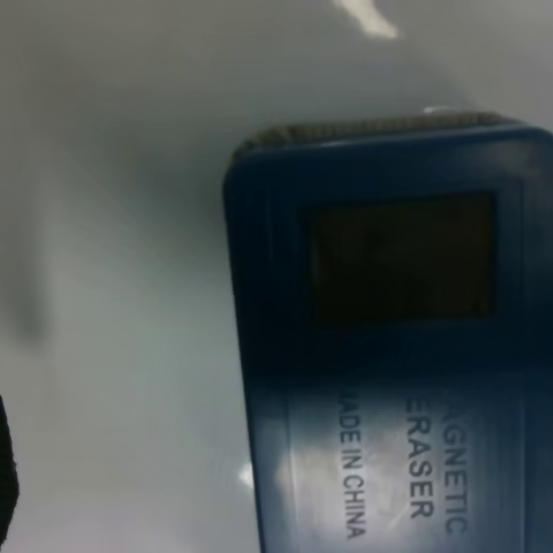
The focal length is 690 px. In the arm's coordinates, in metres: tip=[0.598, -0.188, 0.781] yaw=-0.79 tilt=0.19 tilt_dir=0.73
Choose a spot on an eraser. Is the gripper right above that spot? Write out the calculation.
Eraser: at (413, 346)
Where the gripper would land: (298, 368)
Gap right in the picture ≈ 0.017 m
Gap up in the picture ≈ 0.020 m
Picture right, in the arm's axes = (cos(yaw), sin(yaw)) = (cos(-0.79), sin(-0.79)) = (0.704, -0.710)
Picture up, in the arm's axes = (-sin(yaw), cos(yaw)) = (0.710, 0.704)
Move = gap right × picture right + gap up × picture up = 0.017 × (0.704, -0.710) + 0.020 × (0.710, 0.704) = (0.026, 0.002) m
Target = tip + move = (0.598, -0.188) + (0.026, 0.002) = (0.624, -0.186) m
Length of the move = √(0.026² + 0.002²) = 0.026 m
Lined up (within 0.02 m)? 0.026 ≥ 0.02, so no
